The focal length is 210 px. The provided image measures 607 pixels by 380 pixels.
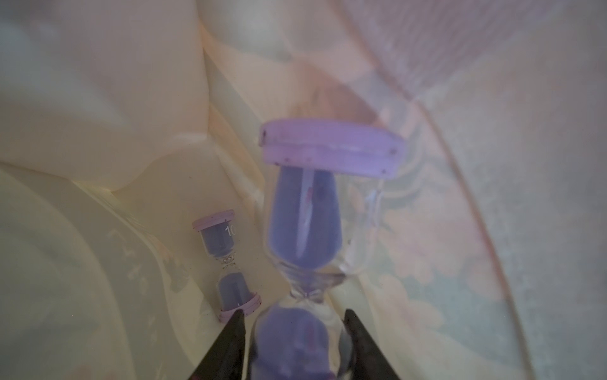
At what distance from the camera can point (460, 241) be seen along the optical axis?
66 mm

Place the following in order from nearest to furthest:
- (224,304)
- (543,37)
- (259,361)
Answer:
(543,37)
(259,361)
(224,304)

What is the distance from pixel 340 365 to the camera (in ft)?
0.221

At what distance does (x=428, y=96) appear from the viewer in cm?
5.5

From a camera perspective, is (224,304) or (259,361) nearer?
(259,361)

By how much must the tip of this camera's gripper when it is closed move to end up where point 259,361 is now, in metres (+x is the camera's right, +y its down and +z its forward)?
(-0.012, -0.001, -0.027)

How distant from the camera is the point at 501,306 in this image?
68mm

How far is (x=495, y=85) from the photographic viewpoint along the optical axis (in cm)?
5.2

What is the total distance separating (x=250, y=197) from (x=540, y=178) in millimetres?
231

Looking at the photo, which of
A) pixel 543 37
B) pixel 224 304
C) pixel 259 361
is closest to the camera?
pixel 543 37

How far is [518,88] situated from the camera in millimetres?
50

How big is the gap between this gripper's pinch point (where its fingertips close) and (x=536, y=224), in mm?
86

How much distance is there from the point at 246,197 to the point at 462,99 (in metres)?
0.225

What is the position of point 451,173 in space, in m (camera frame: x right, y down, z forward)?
(0.043, -0.006, 0.059)

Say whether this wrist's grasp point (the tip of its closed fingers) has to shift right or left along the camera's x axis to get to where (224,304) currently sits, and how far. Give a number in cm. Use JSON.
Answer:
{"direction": "left", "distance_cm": 7.5}

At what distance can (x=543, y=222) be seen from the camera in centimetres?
5.3

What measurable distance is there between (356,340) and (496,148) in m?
0.068

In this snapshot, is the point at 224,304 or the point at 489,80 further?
the point at 224,304

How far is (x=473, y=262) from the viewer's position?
6.7 centimetres

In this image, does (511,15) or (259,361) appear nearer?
(511,15)

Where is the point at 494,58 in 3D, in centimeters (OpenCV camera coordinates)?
(4.6, -3.0, 5.0)

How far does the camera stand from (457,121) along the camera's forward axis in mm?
53

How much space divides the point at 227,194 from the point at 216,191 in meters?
0.013

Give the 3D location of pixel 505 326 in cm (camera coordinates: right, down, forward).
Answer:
(6.9, 4.0, 7.0)
